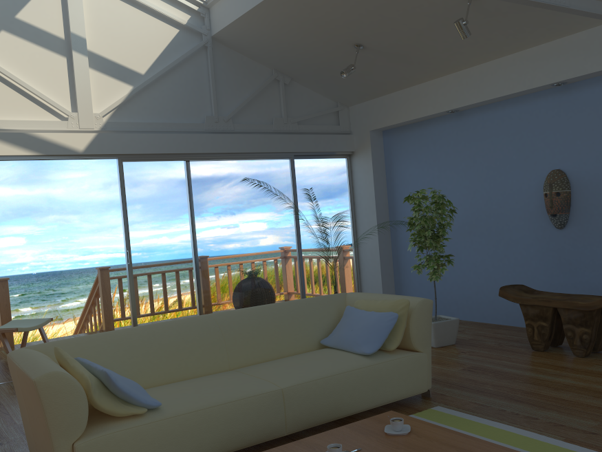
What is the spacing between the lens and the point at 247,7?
232 inches

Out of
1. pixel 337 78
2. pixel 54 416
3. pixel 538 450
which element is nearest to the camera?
pixel 54 416

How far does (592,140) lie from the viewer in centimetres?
523

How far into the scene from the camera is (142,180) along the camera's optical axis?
6085 millimetres

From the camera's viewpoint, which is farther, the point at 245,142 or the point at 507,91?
the point at 245,142

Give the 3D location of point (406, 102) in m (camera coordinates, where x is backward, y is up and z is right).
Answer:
(-6.73, 1.36, 1.15)

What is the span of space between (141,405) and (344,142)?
5.08m

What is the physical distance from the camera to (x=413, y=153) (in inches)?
275

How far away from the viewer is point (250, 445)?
123 inches

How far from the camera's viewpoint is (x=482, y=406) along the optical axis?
3.68 m

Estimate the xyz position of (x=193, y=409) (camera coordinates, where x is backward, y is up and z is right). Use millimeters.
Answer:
(-2973, -903, -528)

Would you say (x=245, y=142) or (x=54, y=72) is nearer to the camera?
(x=54, y=72)

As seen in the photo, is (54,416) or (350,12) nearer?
(54,416)

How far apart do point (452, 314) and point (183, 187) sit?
3.20 metres

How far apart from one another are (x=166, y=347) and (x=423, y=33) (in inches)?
145

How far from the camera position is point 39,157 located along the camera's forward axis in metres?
5.53

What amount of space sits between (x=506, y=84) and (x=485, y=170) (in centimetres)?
90

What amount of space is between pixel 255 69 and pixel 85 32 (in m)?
1.89

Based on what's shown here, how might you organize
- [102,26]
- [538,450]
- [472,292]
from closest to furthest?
1. [538,450]
2. [102,26]
3. [472,292]

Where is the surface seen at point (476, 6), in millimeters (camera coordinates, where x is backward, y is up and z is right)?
(-5014, 1780, 1423)

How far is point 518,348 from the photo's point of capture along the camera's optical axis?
5085 millimetres

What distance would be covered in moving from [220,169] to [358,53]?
6.15 feet

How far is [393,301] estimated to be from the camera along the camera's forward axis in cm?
390
